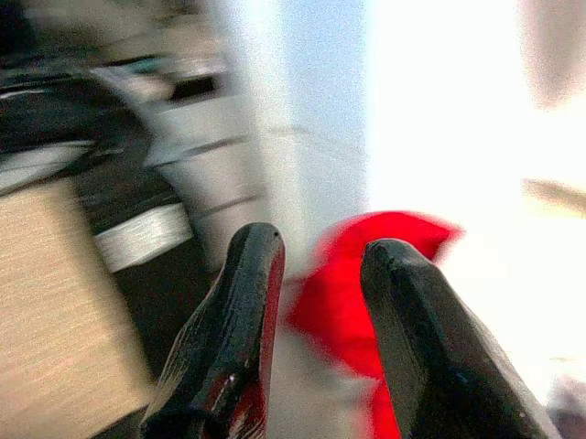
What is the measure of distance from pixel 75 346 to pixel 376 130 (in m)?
0.38

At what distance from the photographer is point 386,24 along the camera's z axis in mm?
229

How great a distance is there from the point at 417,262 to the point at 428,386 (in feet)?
0.09

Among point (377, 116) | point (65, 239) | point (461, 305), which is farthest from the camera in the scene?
point (65, 239)

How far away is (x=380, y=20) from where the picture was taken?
0.23 metres

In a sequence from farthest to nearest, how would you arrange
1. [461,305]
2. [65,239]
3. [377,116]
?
[65,239]
[377,116]
[461,305]

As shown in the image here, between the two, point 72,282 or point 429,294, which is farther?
point 72,282

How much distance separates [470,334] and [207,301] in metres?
0.04

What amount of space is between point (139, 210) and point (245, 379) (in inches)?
14.46

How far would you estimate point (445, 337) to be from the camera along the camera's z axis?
60mm

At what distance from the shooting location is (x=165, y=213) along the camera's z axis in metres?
0.41

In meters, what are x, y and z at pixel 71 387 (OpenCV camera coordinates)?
(-0.248, 0.194, 0.416)

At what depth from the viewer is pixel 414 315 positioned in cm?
6.6

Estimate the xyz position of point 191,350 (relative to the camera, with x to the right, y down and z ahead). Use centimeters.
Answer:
(-1.6, 2.2, 5.9)

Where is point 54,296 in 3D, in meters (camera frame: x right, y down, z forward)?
(-0.239, 0.082, 0.371)

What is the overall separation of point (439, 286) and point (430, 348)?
0.01 metres

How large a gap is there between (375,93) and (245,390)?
0.778 ft

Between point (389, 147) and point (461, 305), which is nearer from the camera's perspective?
point (461, 305)

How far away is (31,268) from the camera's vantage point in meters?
0.35

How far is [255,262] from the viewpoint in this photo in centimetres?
7.7

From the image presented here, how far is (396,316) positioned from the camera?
0.07 m

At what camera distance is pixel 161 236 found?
40.9 centimetres

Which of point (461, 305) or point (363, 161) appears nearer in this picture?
point (461, 305)
